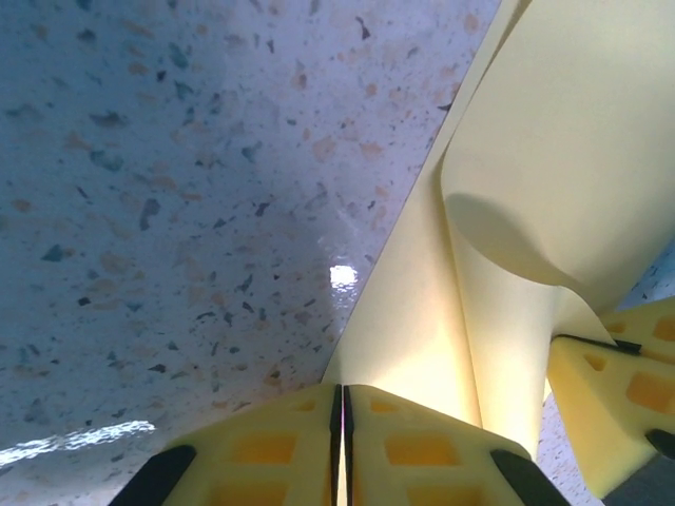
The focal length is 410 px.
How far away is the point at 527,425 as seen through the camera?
4.56 inches

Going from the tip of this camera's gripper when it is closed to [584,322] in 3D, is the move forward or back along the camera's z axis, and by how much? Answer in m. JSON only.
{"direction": "forward", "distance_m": 0.018}

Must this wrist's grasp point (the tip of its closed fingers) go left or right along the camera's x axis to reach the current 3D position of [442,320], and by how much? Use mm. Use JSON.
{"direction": "right", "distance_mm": 24}

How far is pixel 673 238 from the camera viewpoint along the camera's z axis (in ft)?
0.441

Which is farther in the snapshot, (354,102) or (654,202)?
(654,202)

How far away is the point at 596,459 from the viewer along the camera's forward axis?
10.5 cm

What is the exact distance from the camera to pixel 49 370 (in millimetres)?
65

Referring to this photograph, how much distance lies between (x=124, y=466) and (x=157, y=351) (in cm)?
2.7

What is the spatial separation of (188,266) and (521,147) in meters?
0.071

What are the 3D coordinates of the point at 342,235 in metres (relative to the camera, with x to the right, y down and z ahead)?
(0.001, -0.003, 0.078)

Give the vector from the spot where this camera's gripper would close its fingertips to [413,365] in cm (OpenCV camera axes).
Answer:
(1.8, -0.6, 1.0)

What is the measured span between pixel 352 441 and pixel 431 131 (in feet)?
0.184

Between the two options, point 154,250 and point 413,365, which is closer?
point 154,250

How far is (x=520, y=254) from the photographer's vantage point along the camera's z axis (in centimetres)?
10.1

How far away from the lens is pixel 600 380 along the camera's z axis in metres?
0.105

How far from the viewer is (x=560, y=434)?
165mm

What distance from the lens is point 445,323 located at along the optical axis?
0.332 feet

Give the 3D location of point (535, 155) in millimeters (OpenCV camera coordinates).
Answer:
(44, -21, 90)

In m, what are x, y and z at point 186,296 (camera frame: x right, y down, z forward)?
(-0.026, 0.008, 0.069)

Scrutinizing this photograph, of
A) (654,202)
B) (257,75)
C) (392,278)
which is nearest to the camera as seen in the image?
(257,75)

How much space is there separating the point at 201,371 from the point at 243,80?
0.171ft

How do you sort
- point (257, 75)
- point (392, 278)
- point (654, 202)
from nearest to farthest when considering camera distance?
point (257, 75), point (392, 278), point (654, 202)

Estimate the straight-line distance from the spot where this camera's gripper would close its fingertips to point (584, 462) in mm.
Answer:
73

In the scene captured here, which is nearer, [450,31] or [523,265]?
[450,31]

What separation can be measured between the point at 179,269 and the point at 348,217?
0.101 feet

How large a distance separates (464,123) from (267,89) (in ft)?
0.128

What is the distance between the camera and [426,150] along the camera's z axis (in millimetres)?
77
